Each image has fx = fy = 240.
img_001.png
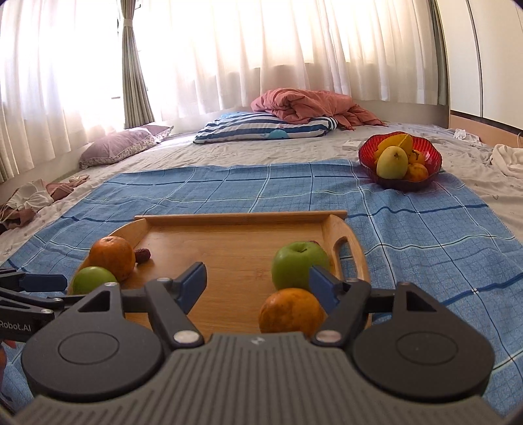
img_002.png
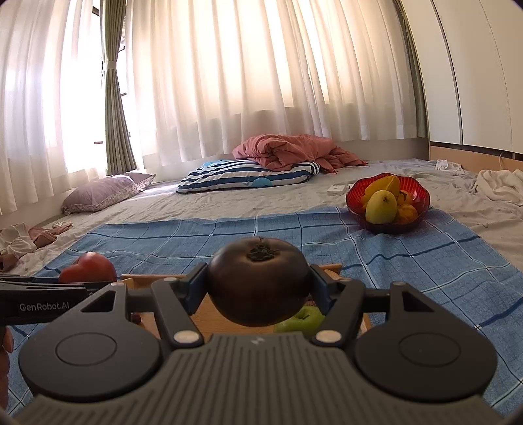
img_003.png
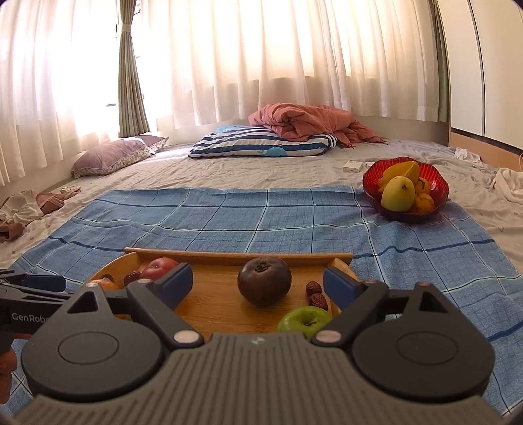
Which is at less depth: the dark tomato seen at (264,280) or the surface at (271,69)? dark tomato seen at (264,280)
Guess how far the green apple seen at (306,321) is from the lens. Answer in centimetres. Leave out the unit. 18.8
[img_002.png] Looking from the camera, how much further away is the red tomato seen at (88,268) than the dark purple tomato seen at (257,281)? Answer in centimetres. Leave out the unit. 5.9
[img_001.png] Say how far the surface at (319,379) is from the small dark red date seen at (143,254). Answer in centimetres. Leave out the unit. 32.0
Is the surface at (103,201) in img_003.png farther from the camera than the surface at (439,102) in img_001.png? Nope
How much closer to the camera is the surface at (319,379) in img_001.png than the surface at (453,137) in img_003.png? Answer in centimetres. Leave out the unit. 108.1
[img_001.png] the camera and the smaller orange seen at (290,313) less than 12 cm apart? Nope
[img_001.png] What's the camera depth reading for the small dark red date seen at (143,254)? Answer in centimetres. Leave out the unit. 30.8
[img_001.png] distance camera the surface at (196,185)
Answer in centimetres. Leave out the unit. 58.3
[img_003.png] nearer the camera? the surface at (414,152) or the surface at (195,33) surface at (414,152)
